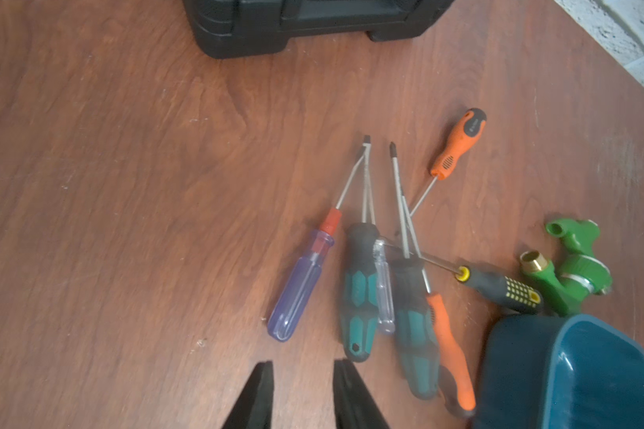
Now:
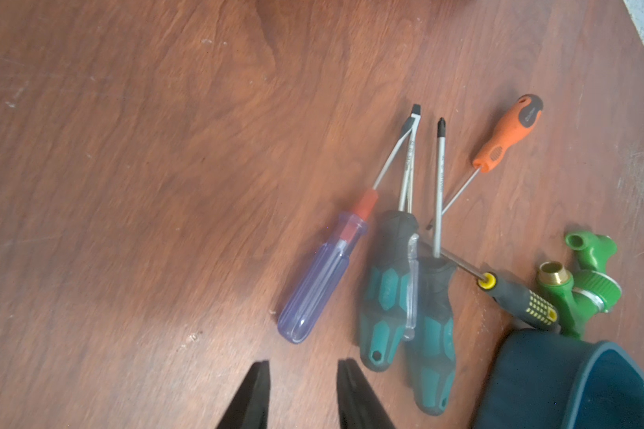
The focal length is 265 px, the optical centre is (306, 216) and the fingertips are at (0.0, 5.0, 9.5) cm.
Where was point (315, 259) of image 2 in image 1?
[294, 271]
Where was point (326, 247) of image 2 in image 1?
[302, 260]
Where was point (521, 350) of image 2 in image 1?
[506, 335]
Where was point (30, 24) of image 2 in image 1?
[75, 133]
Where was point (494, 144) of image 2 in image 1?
[446, 155]
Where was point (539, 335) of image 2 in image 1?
[523, 319]
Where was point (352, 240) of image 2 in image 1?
[322, 251]
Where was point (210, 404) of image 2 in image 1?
[218, 399]
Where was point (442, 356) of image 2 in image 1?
[428, 343]
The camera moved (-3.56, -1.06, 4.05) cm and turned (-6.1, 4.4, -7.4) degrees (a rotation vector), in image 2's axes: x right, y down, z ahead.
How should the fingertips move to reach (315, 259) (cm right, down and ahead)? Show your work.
Match in image 1: (294, 271)
Lens distortion: small
Without the rotation = (294, 271) rotated by (6.1, -4.4, 7.4) degrees = (269, 239)
Disparity in x = 269 - 315 = -46 px
Pixels from centre = 269 - 306 = -37 px
Depth = (focal length * move right - pixels from centre * move ahead) / disparity = (265 * (-3.56) - (-37) * 4.05) / (-46) = (-943.4 - (-149.85)) / (-46) = -793.55 / (-46) = 17.3 cm
Right of the camera ~ 0.6 cm
Down from the camera ~ 2.6 cm
Offset = (right, down, depth) - fingertips = (0.6, 2.6, 17.3) - (0.0, 5.0, 9.5) = (0.6, -2.4, 7.8) cm
Between the fingers? no
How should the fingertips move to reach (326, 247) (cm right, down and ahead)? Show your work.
Match in image 1: (302, 260)
Lens distortion: small
Without the rotation = (302, 260) rotated by (6.1, -4.4, 7.4) degrees = (278, 229)
Disparity in x = 278 - 326 = -48 px
Pixels from centre = 278 - 306 = -28 px
Depth = (focal length * move right - pixels from centre * move ahead) / disparity = (265 * (-3.56) - (-28) * 4.05) / (-48) = (-943.4 - (-113.4)) / (-48) = -830 / (-48) = 17.3 cm
Right of the camera = (x - centre x) * depth / focal length = (326 - 306) * 17.3 / 265 = 1.3 cm
Down from the camera = (y - centre y) * depth / focal length = (247 - 216) * 17.3 / 265 = 2.0 cm
Offset = (right, down, depth) - fingertips = (1.3, 2.0, 17.3) - (0.0, 5.0, 9.5) = (1.3, -3.0, 7.8) cm
Between the fingers? no
